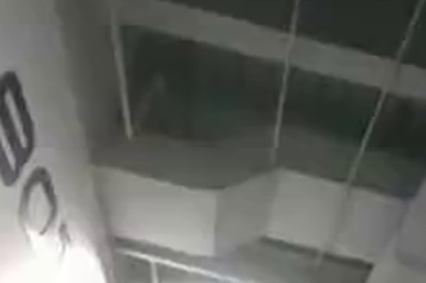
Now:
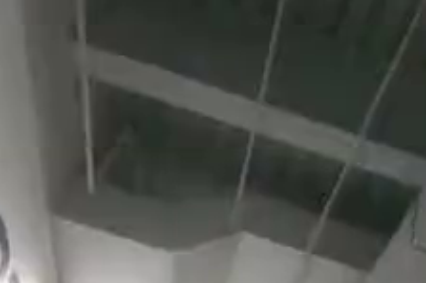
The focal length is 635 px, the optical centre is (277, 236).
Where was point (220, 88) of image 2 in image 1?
[251, 22]
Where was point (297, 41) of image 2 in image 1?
out of view
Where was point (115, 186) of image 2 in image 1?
[152, 130]
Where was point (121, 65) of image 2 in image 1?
[150, 6]
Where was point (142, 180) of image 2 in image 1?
[179, 123]
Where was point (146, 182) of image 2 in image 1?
[183, 125]
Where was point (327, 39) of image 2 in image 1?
out of view
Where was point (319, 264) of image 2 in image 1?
[361, 196]
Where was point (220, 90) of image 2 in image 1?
[251, 24]
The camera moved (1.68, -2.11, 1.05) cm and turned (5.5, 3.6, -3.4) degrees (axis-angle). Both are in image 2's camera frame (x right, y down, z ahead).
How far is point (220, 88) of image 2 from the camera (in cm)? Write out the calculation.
Same point in image 1: (251, 22)
Lens distortion: small
Without the rotation = (251, 22) rotated by (-5.5, -3.6, 3.4) degrees = (223, 85)
Disparity in x = 223 − 220 = 3 px, too small to triangulate
Depth by eye ≈ 365.9 cm
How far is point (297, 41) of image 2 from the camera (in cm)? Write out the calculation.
Same point in image 1: out of view, so can't triangulate
Depth by eye ≈ 391.9 cm
